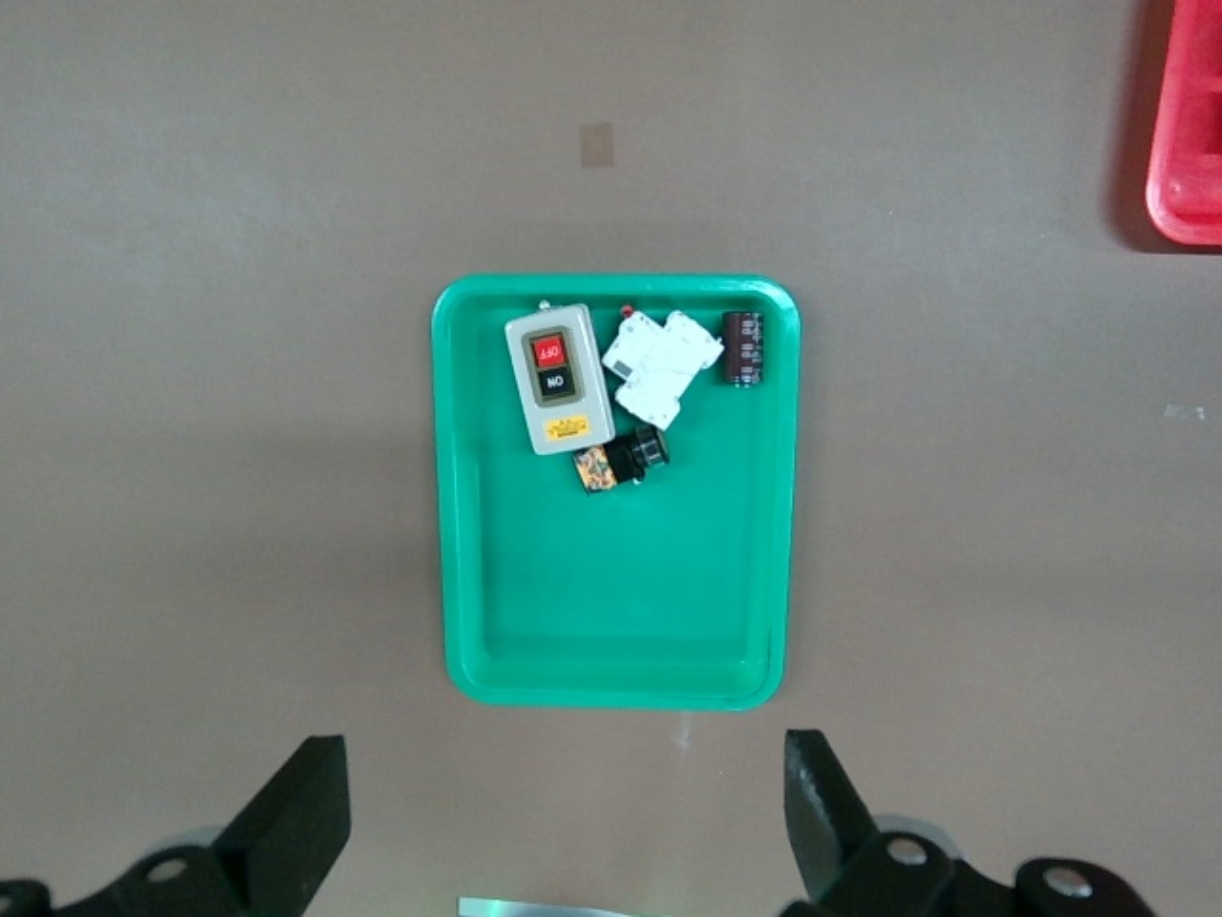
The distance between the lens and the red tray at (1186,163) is 50.6 cm.
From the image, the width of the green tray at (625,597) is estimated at 26.2 cm.
